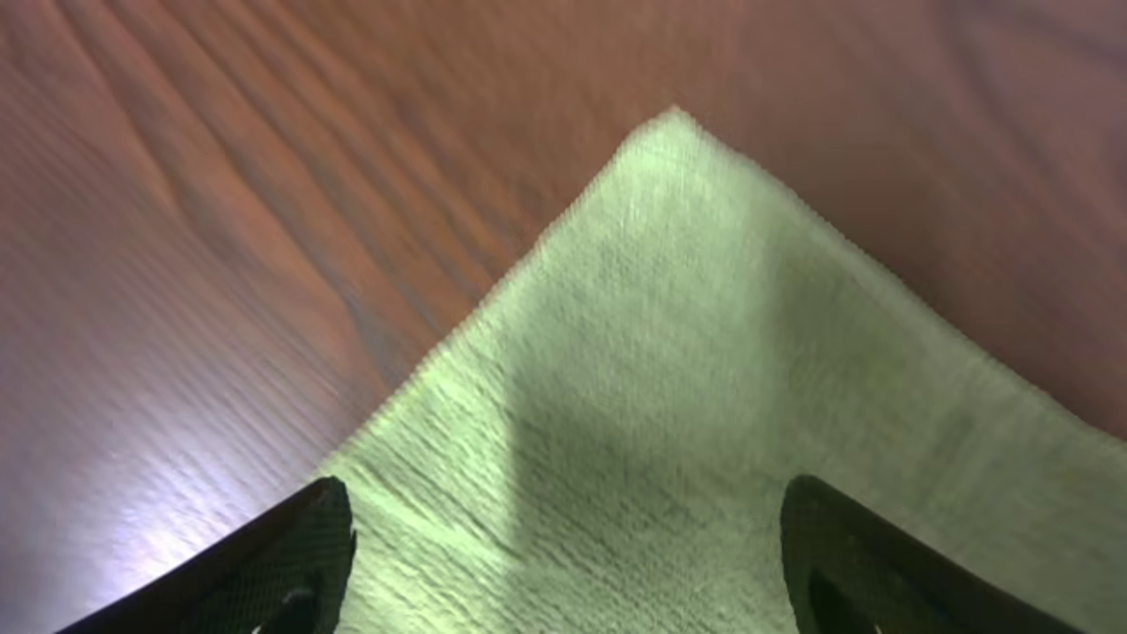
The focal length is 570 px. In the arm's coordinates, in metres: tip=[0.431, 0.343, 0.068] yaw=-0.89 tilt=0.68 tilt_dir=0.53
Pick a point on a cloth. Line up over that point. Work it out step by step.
Cloth: at (698, 358)
Spot straight below the gripper: (528, 495)
Offset right in the image ≈ 0.051 m
Offset up in the image ≈ 0.041 m
Image right, in the arm's axes = (cos(yaw), sin(yaw)) = (cos(-0.89), sin(-0.89)) = (0.629, -0.777)
Image up, in the arm's axes = (-sin(yaw), cos(yaw)) = (0.777, 0.629)
Move = offset right × image right + offset up × image up = 0.051 × (0.629, -0.777) + 0.041 × (0.777, 0.629) = (0.064, -0.014) m
Goal = tip + move = (0.431, 0.343) + (0.064, -0.014) = (0.495, 0.329) m
Distance to move = √(0.064² + (-0.014)²) = 0.066 m
Lined up already (within 0.02 m)? 0.066 ≥ 0.02, so no
